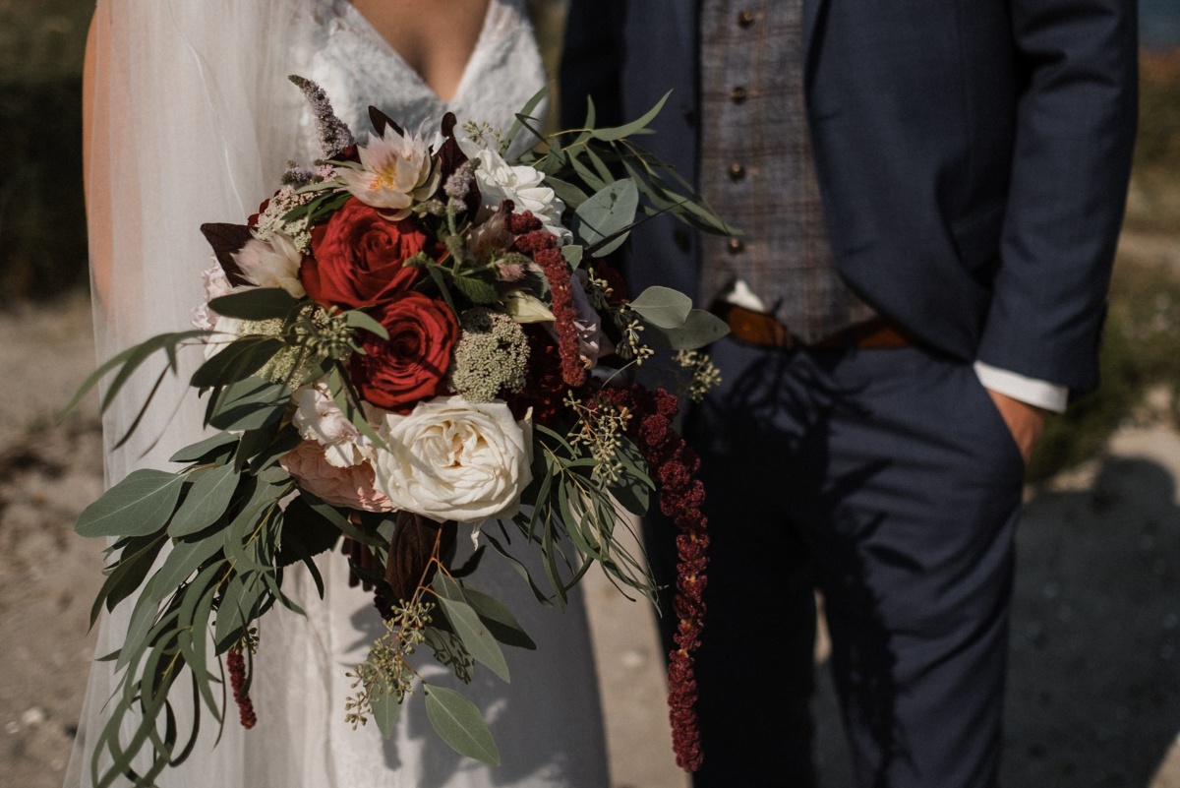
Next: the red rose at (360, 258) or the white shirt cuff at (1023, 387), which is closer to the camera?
The red rose.
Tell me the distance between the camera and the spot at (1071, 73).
Approx. 129.4cm.
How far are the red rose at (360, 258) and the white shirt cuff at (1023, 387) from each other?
Approx. 64.4cm.
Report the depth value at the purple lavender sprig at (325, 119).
Approx. 100.6cm.
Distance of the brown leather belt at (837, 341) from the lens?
Approx. 140.4cm.
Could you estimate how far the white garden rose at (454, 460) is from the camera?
Approx. 96.7cm.
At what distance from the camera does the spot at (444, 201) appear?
Approx. 99.5cm.
